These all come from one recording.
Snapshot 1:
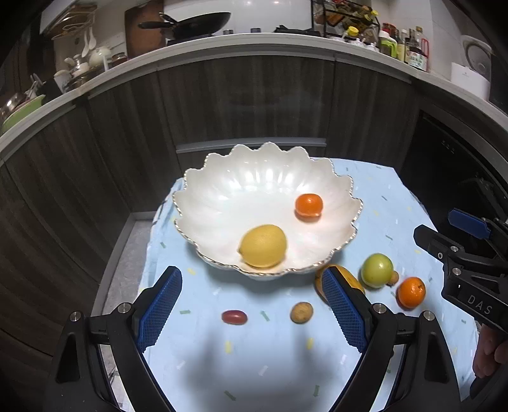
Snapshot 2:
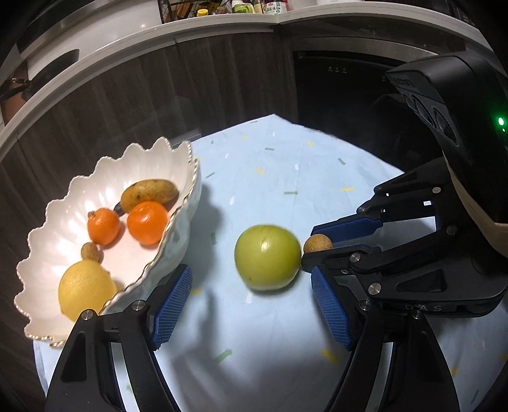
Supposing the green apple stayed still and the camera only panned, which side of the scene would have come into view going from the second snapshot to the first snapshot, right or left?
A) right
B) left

B

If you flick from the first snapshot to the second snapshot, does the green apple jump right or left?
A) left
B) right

A

